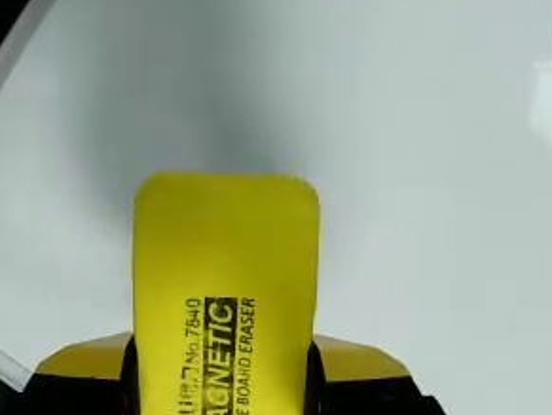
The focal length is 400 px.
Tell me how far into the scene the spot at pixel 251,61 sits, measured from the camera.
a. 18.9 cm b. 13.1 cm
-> a. 18.9 cm
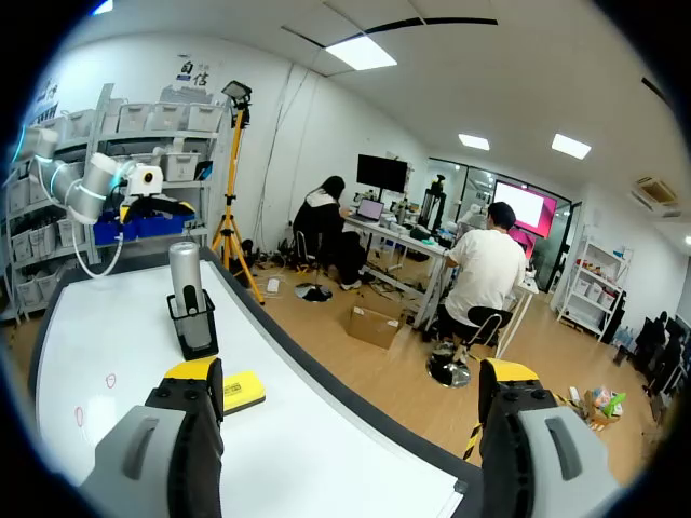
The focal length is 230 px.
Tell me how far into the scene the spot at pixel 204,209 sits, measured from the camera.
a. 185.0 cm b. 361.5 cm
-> a. 185.0 cm
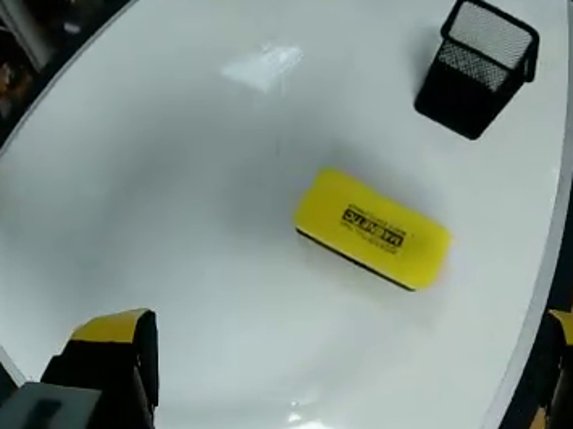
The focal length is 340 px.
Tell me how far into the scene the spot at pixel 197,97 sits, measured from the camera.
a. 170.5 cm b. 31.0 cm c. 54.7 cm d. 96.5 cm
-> b. 31.0 cm
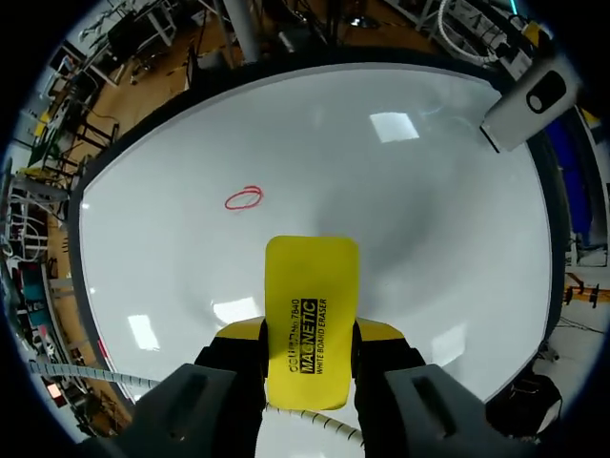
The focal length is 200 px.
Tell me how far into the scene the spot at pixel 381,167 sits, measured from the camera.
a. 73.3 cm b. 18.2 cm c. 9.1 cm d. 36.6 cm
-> b. 18.2 cm
